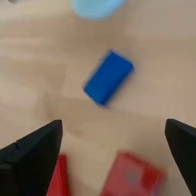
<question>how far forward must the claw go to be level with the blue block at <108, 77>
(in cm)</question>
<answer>Close to 10.9 cm.</answer>
